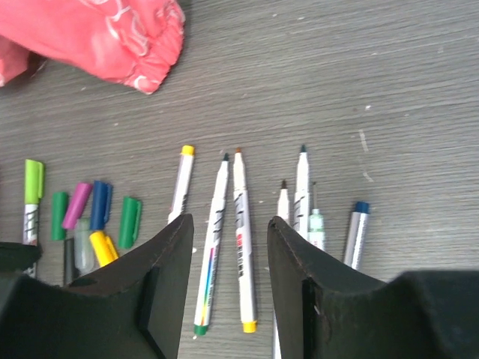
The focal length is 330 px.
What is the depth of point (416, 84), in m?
0.23
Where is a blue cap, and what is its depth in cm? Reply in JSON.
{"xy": [102, 187], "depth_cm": 26.9}
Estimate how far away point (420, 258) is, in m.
0.21
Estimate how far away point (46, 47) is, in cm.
20.8
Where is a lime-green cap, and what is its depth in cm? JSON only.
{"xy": [34, 166], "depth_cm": 29.2}
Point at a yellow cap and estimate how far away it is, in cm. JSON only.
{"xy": [248, 325], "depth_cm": 22.3}
